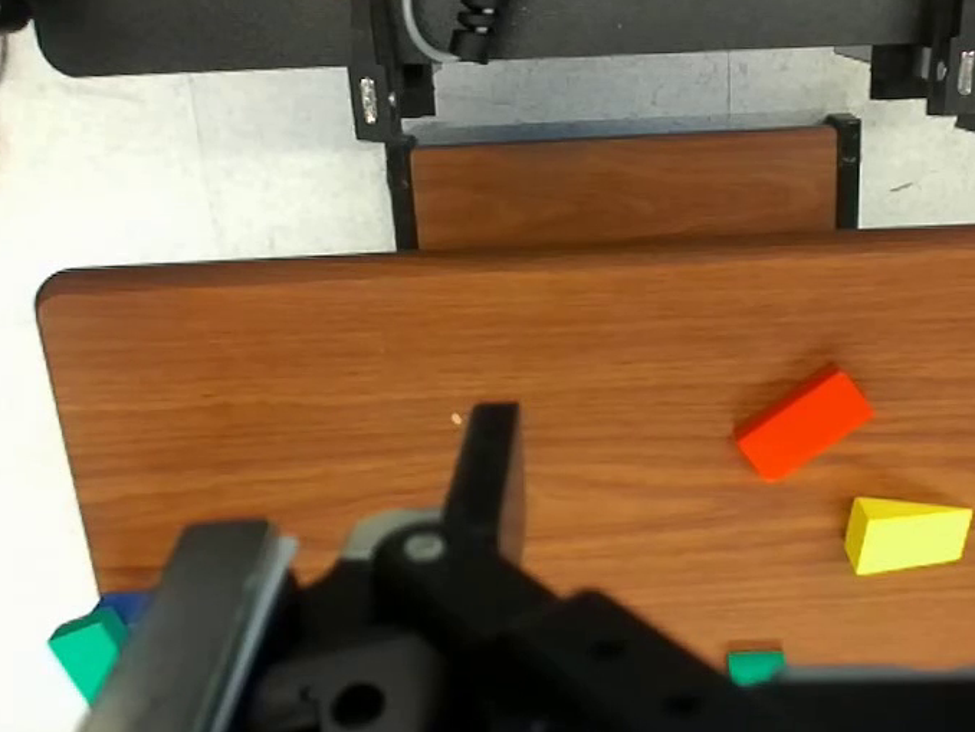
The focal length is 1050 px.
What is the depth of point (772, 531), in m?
0.535
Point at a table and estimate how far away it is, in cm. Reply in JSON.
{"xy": [289, 376], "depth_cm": 49.9}
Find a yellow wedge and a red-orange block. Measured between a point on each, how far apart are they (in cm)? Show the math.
Yellow wedge: at (909, 537), depth ≈ 52.2 cm
Red-orange block: at (806, 422), depth ≈ 50.1 cm
Gap in the image plane ≈ 8.1 cm
Depth gap = 52.2 - 50.1 = 2.1 cm
Distance = √(gap in the image plane² + depth gap²) = √(8.1² + 2.1²) = 8.4 cm
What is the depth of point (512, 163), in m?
1.116
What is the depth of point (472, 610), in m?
0.102
